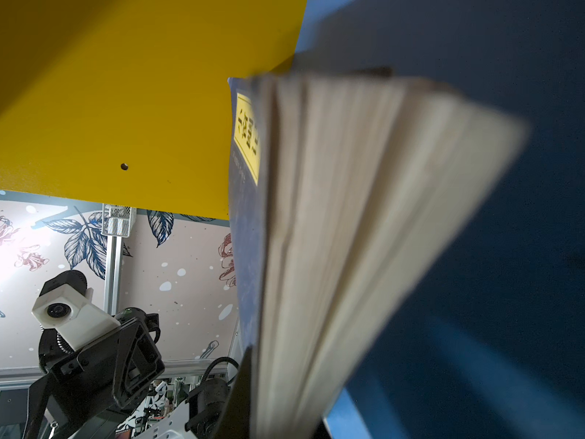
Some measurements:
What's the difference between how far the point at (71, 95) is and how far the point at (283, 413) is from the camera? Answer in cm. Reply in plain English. My estimate is 10.1 centimeters.
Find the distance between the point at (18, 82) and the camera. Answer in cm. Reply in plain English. Maybe 15.9 centimeters.
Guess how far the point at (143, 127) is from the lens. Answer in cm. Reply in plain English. Its depth is about 19.6 centimeters.
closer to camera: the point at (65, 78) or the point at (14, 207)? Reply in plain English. The point at (65, 78) is the nearer one.
